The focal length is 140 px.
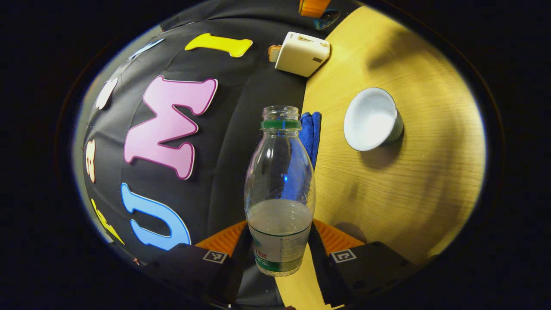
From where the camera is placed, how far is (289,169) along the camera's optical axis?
0.301ft

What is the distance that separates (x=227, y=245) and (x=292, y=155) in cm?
9.1

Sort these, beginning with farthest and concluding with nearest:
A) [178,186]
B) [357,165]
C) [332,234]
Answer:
[178,186] → [357,165] → [332,234]

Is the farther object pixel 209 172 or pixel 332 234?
pixel 209 172

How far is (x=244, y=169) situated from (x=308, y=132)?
229 mm

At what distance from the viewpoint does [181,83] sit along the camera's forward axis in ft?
1.061

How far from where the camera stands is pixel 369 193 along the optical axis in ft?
0.480

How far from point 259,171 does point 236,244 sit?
6.8 cm

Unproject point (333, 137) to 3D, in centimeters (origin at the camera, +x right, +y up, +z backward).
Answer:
(11.5, 4.9, -27.6)

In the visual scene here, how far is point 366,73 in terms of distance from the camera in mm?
171

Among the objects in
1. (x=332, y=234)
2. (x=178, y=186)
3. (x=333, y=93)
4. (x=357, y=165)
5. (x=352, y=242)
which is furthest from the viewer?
(x=178, y=186)

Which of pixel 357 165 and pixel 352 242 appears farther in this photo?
pixel 357 165

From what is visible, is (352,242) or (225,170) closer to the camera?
(352,242)

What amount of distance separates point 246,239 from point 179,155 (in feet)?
1.199

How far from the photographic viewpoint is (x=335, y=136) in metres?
0.265

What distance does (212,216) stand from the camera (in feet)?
1.261

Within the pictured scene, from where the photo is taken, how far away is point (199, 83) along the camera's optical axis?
350 mm

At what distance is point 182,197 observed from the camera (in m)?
0.345

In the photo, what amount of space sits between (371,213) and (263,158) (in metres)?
0.151

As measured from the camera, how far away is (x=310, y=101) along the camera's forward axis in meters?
0.448

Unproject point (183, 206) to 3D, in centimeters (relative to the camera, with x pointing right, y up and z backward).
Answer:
(-30.7, -17.8, -34.5)

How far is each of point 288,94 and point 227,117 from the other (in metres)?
0.251

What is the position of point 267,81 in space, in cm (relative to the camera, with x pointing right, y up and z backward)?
(-4.0, 32.3, -44.7)
